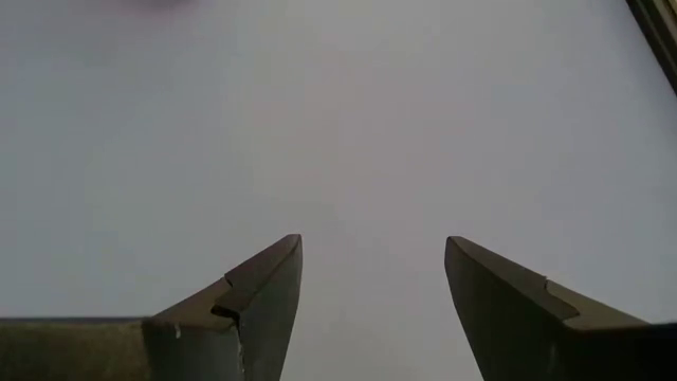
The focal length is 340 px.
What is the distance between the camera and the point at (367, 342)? 258mm
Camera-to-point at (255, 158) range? 282mm
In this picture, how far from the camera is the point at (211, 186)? 276mm
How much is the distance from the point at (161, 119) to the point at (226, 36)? 92mm
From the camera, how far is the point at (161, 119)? 286mm
